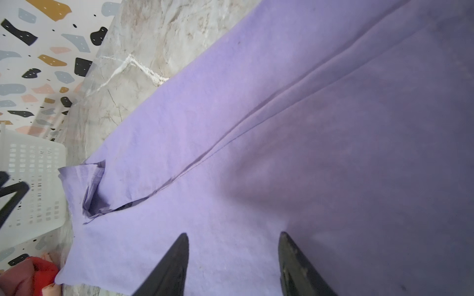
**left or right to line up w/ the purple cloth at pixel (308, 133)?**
Right

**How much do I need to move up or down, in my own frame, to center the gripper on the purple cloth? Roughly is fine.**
5cm up

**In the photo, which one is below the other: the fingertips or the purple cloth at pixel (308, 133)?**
The fingertips

